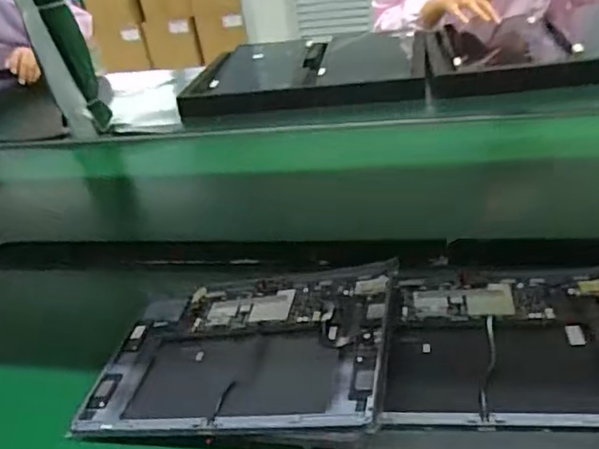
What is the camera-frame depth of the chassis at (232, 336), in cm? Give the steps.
Edge pixels: (80, 407), (378, 405)
Physical size across the line of sight ≈ 25.3 cm
Apparent size = √((378 − 80)² + (407 − 405)²) = 298 px
Focal length ≈ 590 px
Depth = focal length × physical size / apparent size = 590 × 25.3 / 298 = 50.1 cm
